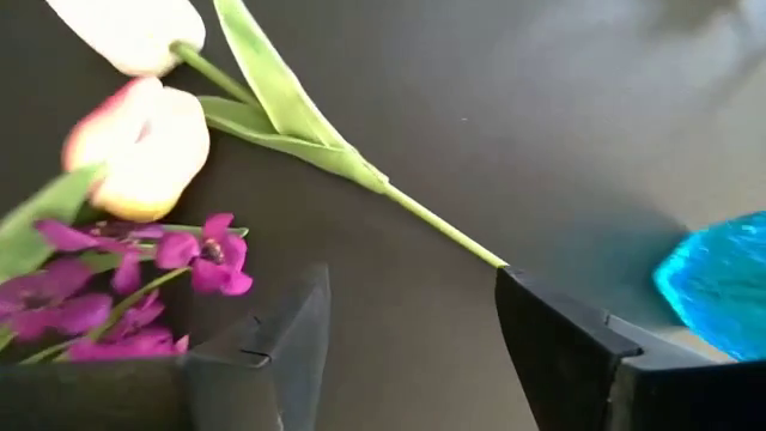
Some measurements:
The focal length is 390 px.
If the gripper was sweeping rightward in the camera view to line up with the blue vase at <718, 281> and stopped now, which describes its error, overshot or stopped short?

stopped short

If the blue vase at <718, 281> were pushed straight away from the tulip buds at <137, 141>, which way would it move from the camera's view, left or right?

right

Would pushing the tulip stem at <442, 225> away from the tulip buds at <137, 141> send it rightward in this image?

yes

